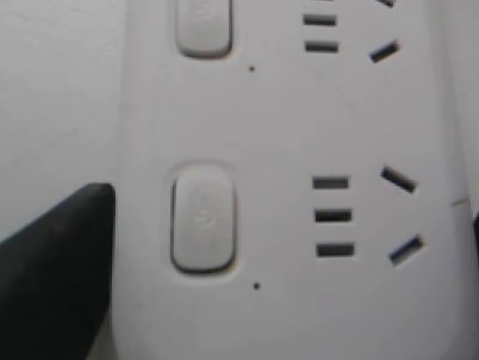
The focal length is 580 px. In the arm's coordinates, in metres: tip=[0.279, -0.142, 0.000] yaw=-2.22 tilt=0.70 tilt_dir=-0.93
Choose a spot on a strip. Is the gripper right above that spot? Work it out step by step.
Strip: pixel (297, 74)
Where the gripper would land: (302, 250)
Gap right in the image ≈ -0.005 m
Gap up in the image ≈ 0.034 m
Image right, in the arm's axes = (cos(yaw), sin(yaw)) = (cos(-2.22), sin(-2.22)) = (-0.605, -0.797)
Image up, in the arm's axes = (-sin(yaw), cos(yaw)) = (0.797, -0.605)
Move = gap right × image right + gap up × image up = -0.005 × (-0.605, -0.797) + 0.034 × (0.797, -0.605) = (0.030, -0.017) m
New position = tip + move = (0.279, -0.142) + (0.030, -0.017) = (0.309, -0.159) m
Distance to move = √(0.030² + (-0.017)²) = 0.034 m
Lined up (within 0.02 m)? 0.034 ≥ 0.02, so no
